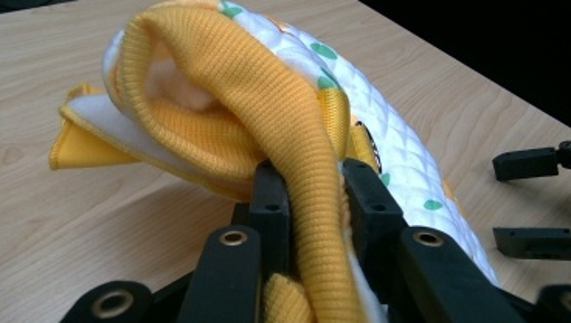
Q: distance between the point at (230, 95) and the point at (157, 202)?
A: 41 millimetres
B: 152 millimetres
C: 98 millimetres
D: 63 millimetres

B

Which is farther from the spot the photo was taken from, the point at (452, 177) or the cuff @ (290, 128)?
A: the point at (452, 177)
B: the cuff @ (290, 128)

A

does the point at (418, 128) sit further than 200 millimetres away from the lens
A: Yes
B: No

A

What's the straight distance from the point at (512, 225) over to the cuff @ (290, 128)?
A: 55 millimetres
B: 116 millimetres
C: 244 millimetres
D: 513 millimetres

C

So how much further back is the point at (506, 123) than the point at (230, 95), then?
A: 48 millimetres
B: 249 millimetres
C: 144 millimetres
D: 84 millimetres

B

